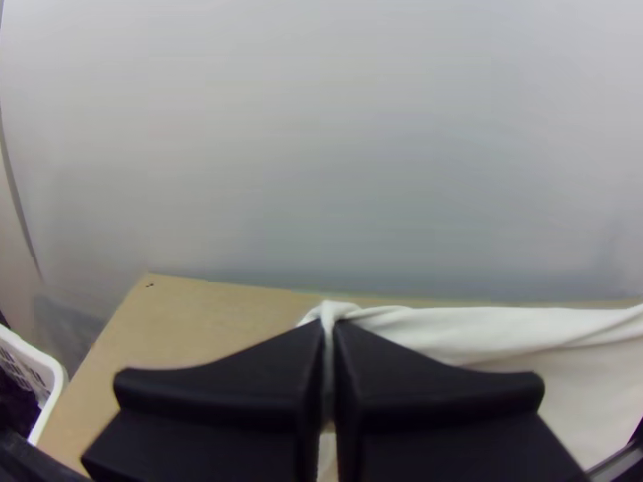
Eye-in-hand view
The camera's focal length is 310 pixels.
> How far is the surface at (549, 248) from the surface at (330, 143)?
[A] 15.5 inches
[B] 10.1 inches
[A] 15.5 inches
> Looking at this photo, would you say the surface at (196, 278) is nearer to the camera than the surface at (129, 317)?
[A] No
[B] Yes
[A] No
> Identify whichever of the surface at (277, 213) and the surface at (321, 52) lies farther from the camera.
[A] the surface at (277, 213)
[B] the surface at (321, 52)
[A] the surface at (277, 213)
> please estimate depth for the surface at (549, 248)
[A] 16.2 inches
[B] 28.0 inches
[A] 16.2 inches
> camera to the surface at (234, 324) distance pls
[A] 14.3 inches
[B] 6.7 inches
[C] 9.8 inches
[A] 14.3 inches
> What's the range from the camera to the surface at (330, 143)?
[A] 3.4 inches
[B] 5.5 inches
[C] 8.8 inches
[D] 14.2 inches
[D] 14.2 inches
